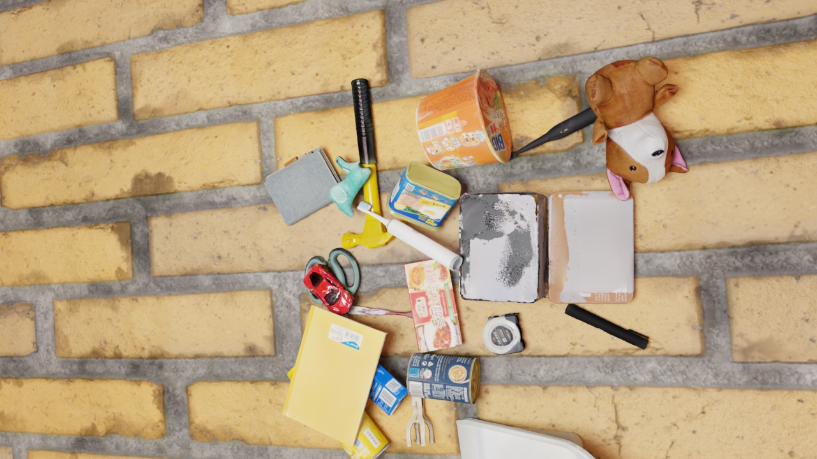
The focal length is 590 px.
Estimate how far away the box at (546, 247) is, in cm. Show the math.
Edge pixels: (460, 247), (634, 247)
Real size ≈ 27.4 cm
Size in pixels = 634 − 460 = 174 px
Depth = focal length × real size ÷ size in pixels = 590 × 27.4 ÷ 174 = 92.9 cm
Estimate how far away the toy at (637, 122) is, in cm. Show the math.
Edge pixels: (608, 64), (627, 199)
Real size ≈ 20.0 cm
Size in pixels = √((627 − 608)² + (199 − 64)²) = 136 px
Depth = focal length × real size ÷ size in pixels = 590 × 20.0 ÷ 136 = 86.8 cm
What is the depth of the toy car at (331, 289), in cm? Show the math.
Edge pixels: (308, 269), (349, 310)
Real size ≈ 10.3 cm
Size in pixels = √((349 − 308)² + (310 − 269)²) = 58 px
Depth = focal length × real size ÷ size in pixels = 590 × 10.3 ÷ 58 = 104.8 cm
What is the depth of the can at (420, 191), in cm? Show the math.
Edge pixels: (396, 183), (451, 209)
Real size ≈ 10.0 cm
Size in pixels = √((451 − 396)² + (209 − 183)²) = 61 px
Depth = focal length × real size ÷ size in pixels = 590 × 10.0 ÷ 61 = 96.7 cm
